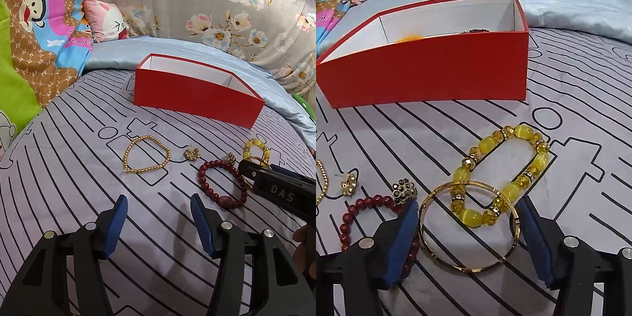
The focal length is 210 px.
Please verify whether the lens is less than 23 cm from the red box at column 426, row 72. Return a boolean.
true

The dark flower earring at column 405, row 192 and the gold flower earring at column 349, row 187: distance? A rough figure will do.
5 cm

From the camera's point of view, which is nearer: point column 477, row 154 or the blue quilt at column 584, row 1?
point column 477, row 154

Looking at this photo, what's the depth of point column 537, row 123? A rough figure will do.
16 cm

